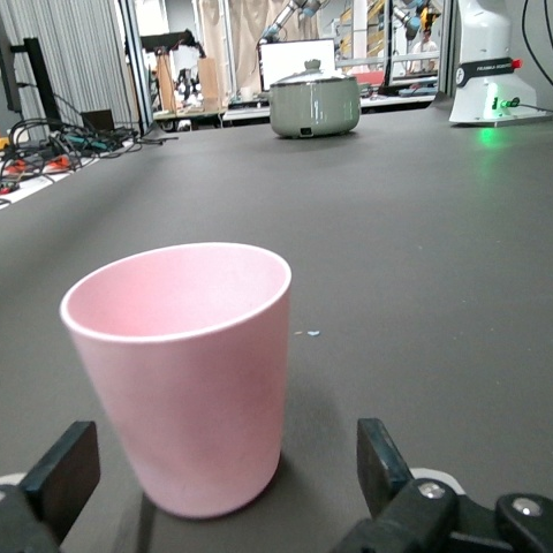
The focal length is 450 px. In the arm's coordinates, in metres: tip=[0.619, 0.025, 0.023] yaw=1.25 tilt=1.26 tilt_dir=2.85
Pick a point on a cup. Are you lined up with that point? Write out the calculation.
Cup: pixel (180, 380)
Going straight down, the gripper lands at: (236, 485)
Error right in the image: about -0.005 m
Error up in the image: about -0.025 m, ignoring height (the point only appears above the landing spot because of the viewpoint)
Image right, in the arm's axes = (cos(yaw), sin(yaw)) = (cos(1.25), sin(1.25)) = (0.315, 0.949)
Image up, in the arm's axes = (-sin(yaw), cos(yaw)) = (-0.949, 0.315)
Move = error right * image right + error up * image up = -0.005 * (0.315, 0.949) + (-0.025) * (-0.949, 0.315) = (0.022, -0.013) m
New position = tip + move = (0.619, 0.025) + (0.022, -0.013) = (0.641, 0.012) m
Distance to move = sqrt(0.022^2 + (-0.013)^2) = 0.026 m
Lined up (within 0.02 m)? 0.026 >= 0.02, so no
